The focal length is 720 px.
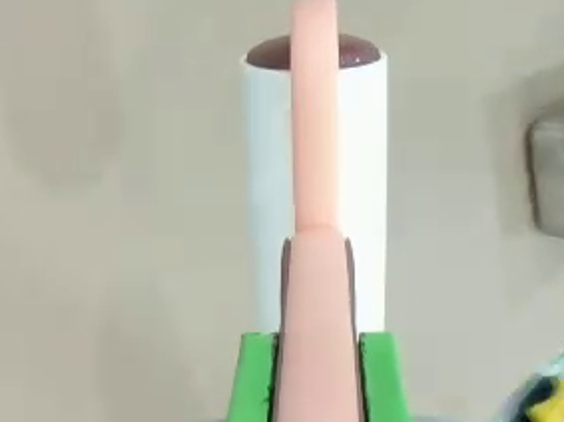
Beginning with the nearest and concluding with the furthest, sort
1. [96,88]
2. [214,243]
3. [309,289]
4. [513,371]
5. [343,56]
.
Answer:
[309,289] < [343,56] < [96,88] < [214,243] < [513,371]

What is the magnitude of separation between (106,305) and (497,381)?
381mm

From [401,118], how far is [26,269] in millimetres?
278

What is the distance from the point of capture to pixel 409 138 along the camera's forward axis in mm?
503

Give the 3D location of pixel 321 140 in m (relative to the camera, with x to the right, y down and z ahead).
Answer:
(0.009, -0.016, 0.164)

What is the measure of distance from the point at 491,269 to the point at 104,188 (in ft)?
1.157

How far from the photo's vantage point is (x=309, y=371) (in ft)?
0.416

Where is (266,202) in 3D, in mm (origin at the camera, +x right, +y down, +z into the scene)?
(-5, -3, 209)

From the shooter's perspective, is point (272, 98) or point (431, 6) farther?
point (431, 6)

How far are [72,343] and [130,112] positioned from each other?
0.121 m

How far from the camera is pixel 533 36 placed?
0.602 meters

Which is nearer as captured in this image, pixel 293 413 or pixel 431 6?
pixel 293 413

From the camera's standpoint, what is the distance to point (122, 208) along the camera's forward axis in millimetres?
365

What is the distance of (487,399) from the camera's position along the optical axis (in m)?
0.597

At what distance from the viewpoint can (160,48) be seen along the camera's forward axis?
1.213 ft

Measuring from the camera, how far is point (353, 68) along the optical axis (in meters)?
0.189

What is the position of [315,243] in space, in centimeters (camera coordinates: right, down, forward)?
(0.7, 0.7, 15.9)

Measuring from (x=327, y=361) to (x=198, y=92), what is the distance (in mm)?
280

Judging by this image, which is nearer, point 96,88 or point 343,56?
point 343,56

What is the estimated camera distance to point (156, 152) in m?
0.375

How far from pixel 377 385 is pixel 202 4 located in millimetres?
297

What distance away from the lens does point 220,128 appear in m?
0.399

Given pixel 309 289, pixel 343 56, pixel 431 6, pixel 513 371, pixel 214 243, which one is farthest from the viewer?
pixel 513 371
